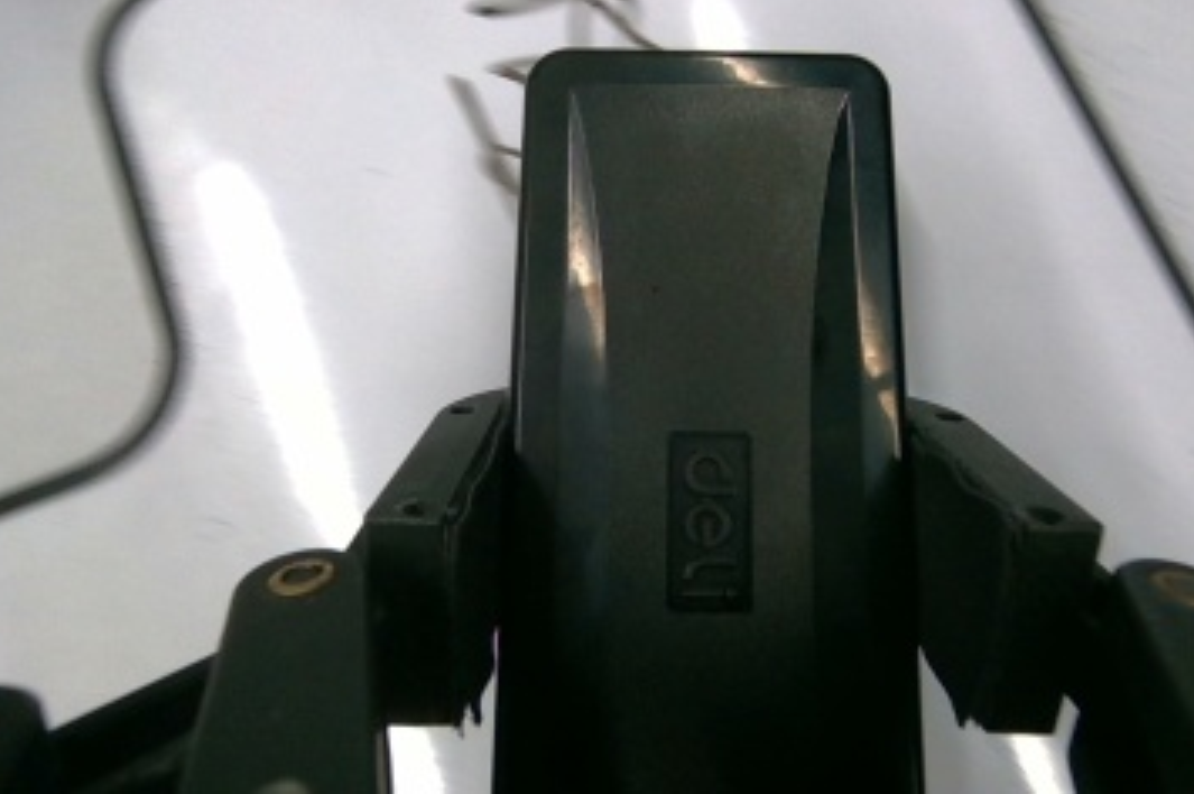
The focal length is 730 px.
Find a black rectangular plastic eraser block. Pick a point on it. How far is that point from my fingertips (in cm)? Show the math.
Where the fingertips would meet: pixel (678, 432), depth ≈ 11.2 cm
Black rectangular plastic eraser block: pixel (707, 630), depth ≈ 7.3 cm
Forward = object depth − fingertip depth = 7.3 − 11.2 = -3.9 cm
Right of the fingertips ≈ 0.0 cm
Down from the fingertips ≈ 1.8 cm
Total distance = √(forward² + right² + down²) = √((-3.9)² + 0.0² + 1.8²) = 4.3 cm
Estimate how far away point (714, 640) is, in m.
0.07
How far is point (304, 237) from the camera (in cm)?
12.4
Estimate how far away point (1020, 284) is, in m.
0.12
